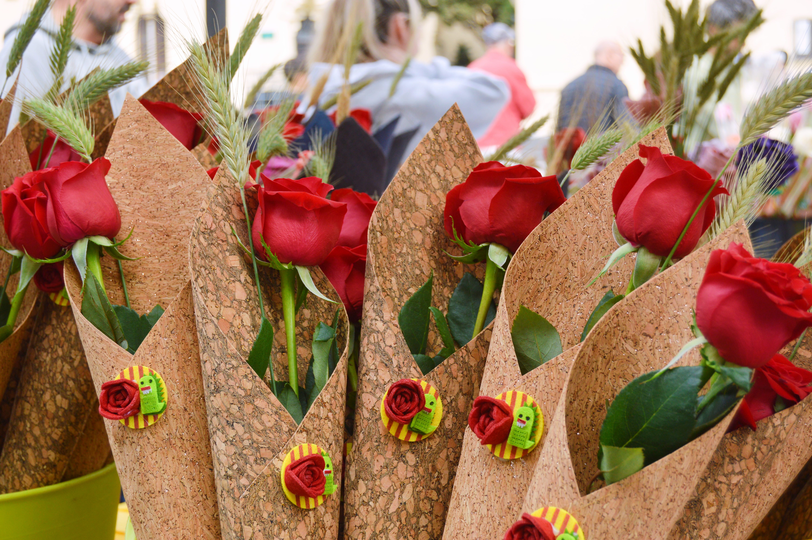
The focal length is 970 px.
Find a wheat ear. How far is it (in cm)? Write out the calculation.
Position in the image: (222, 113)
Opposite edges: (195, 41), (247, 181)
Apparent size = sqrt((247 - 195)**2 + (181 - 41)**2) = 149 px
Actual size ~ 9.8 cm
Depth = focal length * actual size / apparent size = 970 * 9.8 / 149 = 63.8 cm
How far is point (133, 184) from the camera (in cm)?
73.2
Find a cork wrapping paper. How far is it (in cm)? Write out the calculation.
Position in the image: (169, 346)
Opposite edges: (130, 96), (169, 537)
Apparent size = sqrt((169 - 130)**2 + (537 - 96)**2) = 443 px
Actual size ~ 29.4 cm
Depth = focal length * actual size / apparent size = 970 * 29.4 / 443 = 64.4 cm
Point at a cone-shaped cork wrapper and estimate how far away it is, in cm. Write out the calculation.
Position in the image: (386, 358)
Opposite edges: (393, 537), (455, 105)
Apparent size = sqrt((455 - 393)**2 + (537 - 105)**2) = 436 px
Actual size ~ 28.7 cm
Depth = focal length * actual size / apparent size = 970 * 28.7 / 436 = 63.9 cm
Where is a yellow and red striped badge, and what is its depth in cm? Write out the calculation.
Position in the image: (537, 432)
Opposite edges: (511, 459), (526, 394)
Apparent size = sqrt((526 - 511)**2 + (459 - 394)**2) = 67 px
Actual size ~ 4.0 cm
Depth = focal length * actual size / apparent size = 970 * 4.0 / 67 = 57.9 cm
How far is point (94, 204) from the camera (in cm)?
67.4
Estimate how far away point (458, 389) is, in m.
0.64
